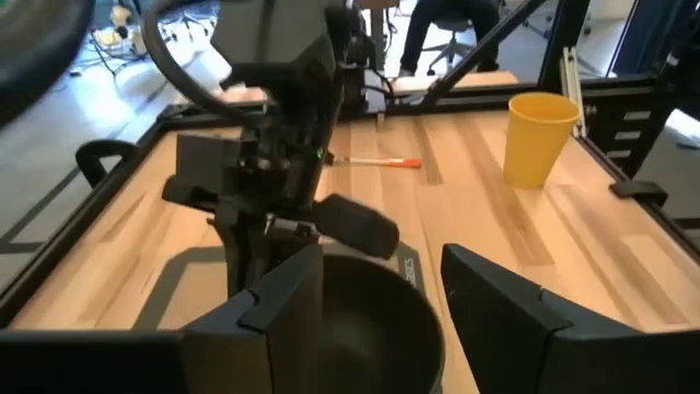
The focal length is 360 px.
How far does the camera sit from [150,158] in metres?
0.609

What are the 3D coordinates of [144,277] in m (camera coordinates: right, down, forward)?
(-0.240, 0.089, 0.407)

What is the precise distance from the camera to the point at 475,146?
0.567 m

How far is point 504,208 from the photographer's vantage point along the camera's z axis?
17.76 inches

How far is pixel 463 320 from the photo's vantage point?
0.091 meters

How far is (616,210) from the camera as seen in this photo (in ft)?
1.422

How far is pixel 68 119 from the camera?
112.00 inches

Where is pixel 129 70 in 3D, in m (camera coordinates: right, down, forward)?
(-2.307, -1.345, 3.634)

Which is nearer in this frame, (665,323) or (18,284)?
(665,323)

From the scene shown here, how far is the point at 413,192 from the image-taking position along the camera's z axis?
48.9cm

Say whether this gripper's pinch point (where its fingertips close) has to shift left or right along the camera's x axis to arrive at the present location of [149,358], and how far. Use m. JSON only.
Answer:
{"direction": "left", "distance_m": 0.031}

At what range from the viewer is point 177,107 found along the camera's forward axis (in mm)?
724

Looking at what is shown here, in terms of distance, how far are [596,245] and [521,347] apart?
409 mm

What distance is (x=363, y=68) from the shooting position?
0.635 meters

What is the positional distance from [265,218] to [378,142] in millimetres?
392

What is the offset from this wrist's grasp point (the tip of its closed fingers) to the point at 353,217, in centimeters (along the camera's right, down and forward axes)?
(-0.9, -0.9, 10.7)

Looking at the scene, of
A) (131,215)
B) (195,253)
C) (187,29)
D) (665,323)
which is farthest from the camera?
(187,29)

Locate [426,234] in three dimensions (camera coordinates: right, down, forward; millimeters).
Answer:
(89, 41, 427)

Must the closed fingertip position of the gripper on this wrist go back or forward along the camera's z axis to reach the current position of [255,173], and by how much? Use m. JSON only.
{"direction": "forward", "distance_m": 0.113}

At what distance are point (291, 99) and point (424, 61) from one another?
2451 millimetres

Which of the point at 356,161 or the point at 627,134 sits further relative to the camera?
the point at 627,134

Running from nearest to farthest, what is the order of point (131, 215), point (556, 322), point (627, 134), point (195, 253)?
1. point (556, 322)
2. point (195, 253)
3. point (131, 215)
4. point (627, 134)

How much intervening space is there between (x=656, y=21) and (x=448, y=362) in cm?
288.2

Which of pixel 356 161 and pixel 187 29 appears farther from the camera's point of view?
pixel 187 29

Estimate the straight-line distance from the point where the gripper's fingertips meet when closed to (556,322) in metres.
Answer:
0.055

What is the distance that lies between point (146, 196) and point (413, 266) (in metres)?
0.408

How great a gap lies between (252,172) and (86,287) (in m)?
0.322
